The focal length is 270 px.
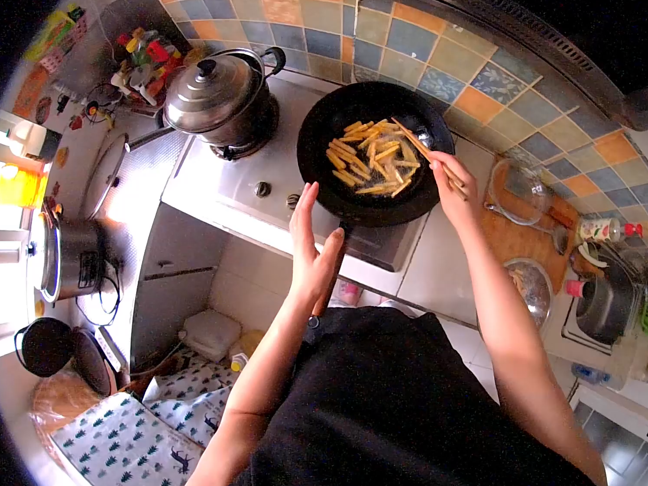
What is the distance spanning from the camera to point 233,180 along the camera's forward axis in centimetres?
69.5

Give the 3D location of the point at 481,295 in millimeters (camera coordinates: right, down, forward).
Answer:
(237, 79, 349)

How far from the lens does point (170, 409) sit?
65.0cm

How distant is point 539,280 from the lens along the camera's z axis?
1.759 ft

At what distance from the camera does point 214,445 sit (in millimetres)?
229

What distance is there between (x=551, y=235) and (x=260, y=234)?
0.848m

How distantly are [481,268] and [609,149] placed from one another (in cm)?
46.9

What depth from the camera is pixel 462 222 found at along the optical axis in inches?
14.63

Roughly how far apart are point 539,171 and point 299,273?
0.720 meters

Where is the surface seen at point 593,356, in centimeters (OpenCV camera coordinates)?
(234.0, 101.4, 126.7)

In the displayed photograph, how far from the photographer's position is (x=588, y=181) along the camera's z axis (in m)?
0.457

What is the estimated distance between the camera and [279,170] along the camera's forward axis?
2.222ft

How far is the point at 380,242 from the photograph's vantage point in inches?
26.60

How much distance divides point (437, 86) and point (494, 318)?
0.502m

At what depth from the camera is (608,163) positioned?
332 millimetres

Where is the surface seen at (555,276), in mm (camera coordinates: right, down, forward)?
(731, 101, 610)
